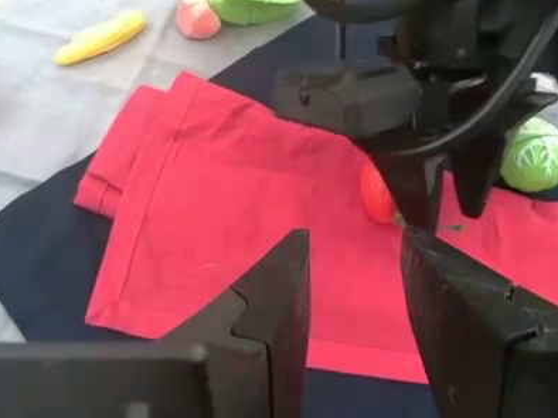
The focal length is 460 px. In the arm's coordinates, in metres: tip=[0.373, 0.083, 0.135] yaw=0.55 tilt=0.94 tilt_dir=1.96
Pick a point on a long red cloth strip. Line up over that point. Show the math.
Long red cloth strip: at (241, 234)
Spot straight below the gripper: (276, 355)
Gap right in the picture: about -0.022 m
Gap up in the picture: about 0.060 m
Picture right, in the arm's axes = (cos(yaw), sin(yaw)) = (cos(0.55), sin(0.55)) = (0.853, 0.523)
Picture up, in the arm's axes = (-sin(yaw), cos(yaw)) = (-0.523, 0.853)
Move = gap right * picture right + gap up * picture up = -0.022 * (0.853, 0.523) + 0.060 * (-0.523, 0.853) = (-0.050, 0.040) m
Target = tip + move = (0.373, 0.083) + (-0.050, 0.040) = (0.323, 0.123) m
Length of the move = sqrt((-0.050)^2 + 0.040^2) = 0.064 m
Lined up already (within 0.02 m)? 0.064 >= 0.02, so no
